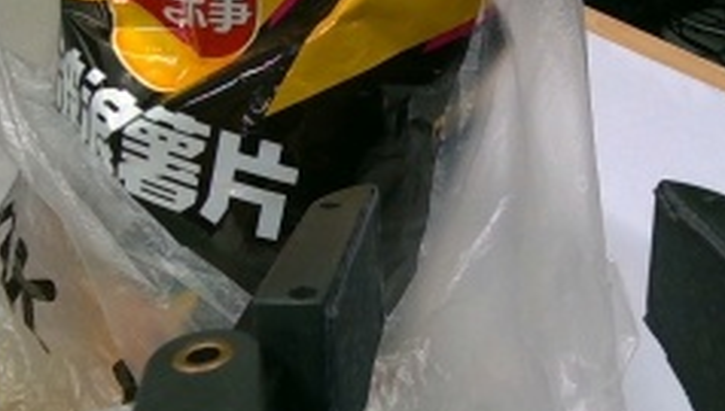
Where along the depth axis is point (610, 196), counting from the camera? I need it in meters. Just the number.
0.315
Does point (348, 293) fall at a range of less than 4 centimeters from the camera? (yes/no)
no
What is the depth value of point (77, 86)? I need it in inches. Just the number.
6.7
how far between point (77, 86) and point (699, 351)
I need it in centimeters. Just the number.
15.0
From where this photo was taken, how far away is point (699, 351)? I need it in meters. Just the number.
0.080
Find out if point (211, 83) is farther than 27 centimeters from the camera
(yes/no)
no
